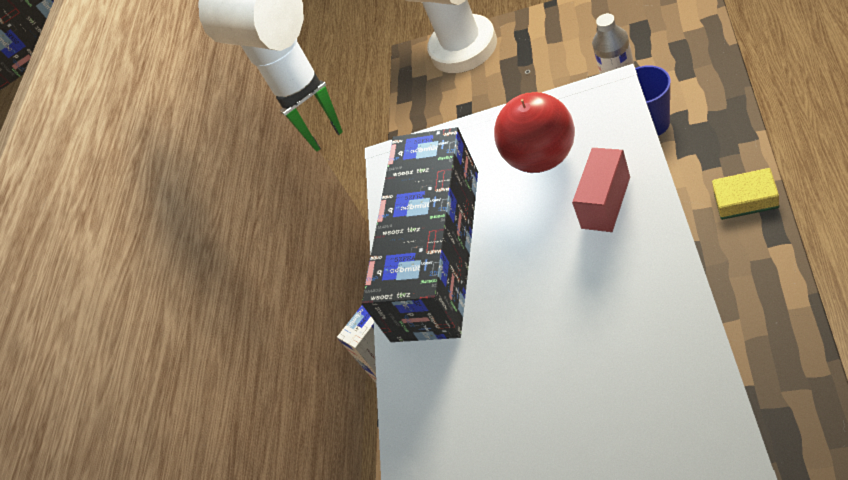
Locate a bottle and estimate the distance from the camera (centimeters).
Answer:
[611,45], 146.5 centimeters

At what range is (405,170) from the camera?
0.851 meters

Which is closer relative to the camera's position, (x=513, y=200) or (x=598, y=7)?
(x=513, y=200)

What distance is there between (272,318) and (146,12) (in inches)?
24.22

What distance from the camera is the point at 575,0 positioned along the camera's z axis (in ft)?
5.684

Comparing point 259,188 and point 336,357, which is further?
point 336,357

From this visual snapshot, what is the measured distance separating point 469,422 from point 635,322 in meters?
0.168

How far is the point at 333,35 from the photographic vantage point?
2.984 m

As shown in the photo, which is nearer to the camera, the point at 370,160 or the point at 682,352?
the point at 682,352

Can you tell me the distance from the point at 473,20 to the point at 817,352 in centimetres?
90.0

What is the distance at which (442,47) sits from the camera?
1734 millimetres

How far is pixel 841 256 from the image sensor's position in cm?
187.9

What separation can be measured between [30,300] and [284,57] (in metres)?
0.511

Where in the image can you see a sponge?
(746,194)

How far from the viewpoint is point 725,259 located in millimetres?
1284

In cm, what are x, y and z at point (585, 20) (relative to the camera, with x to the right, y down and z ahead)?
(31.5, -42.7, 168.9)

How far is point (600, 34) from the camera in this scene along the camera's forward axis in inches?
57.74

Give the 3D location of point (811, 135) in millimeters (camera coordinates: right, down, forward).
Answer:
(931, -251, 2084)

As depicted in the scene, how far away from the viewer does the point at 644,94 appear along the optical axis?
4.817ft
